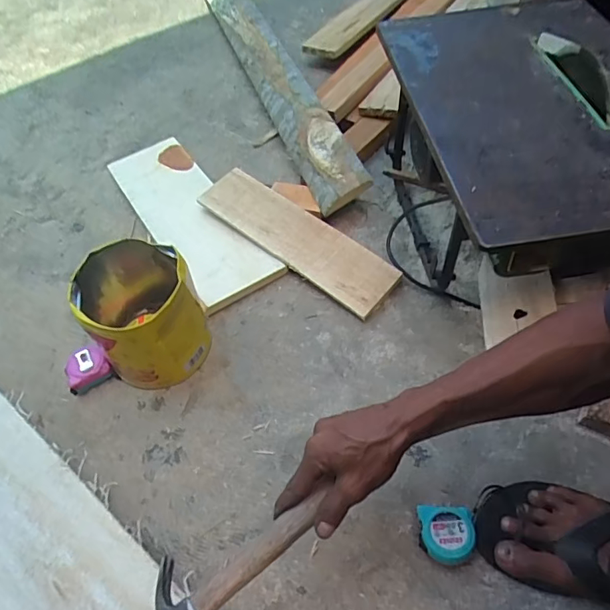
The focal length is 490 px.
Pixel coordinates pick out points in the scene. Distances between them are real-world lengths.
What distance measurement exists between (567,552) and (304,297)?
1.536ft

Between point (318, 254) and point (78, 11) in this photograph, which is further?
point (78, 11)

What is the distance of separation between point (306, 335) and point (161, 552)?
1.107 feet

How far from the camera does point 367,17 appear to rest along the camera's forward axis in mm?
1102

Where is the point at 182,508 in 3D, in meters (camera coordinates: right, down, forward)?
(-0.150, 0.248, 0.597)

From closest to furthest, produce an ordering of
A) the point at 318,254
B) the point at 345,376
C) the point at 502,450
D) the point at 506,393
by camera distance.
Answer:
1. the point at 506,393
2. the point at 502,450
3. the point at 345,376
4. the point at 318,254

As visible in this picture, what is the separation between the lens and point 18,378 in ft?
2.352

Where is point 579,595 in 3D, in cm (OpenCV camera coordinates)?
(27.9, 29.5, 49.6)

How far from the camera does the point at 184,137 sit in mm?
1046

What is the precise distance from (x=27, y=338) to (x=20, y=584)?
1.174 ft

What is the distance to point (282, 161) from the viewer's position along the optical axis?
0.944 meters

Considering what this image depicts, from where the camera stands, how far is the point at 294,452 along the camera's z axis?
62.8 centimetres

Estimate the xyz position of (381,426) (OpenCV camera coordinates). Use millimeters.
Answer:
(67, 107, 429)

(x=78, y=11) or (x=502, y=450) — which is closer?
(x=502, y=450)

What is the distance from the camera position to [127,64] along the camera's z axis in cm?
119.9

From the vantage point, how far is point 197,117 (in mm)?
1078

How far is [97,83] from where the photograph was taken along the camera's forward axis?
1.165m

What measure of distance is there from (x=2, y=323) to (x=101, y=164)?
0.380 meters

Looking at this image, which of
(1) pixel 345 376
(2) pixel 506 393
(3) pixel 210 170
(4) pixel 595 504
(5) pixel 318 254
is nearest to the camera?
(2) pixel 506 393

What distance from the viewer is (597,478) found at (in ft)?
1.903

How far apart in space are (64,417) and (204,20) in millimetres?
1122

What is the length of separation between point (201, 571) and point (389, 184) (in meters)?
0.671

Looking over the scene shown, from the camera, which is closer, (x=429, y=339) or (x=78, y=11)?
(x=429, y=339)
